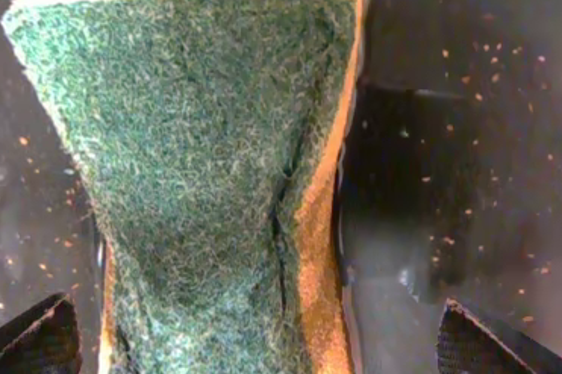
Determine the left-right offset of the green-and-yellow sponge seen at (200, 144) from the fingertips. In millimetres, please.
8 left
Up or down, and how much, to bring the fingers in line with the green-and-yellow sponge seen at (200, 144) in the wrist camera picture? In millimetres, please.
41 up
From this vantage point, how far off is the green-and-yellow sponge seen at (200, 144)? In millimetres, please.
72
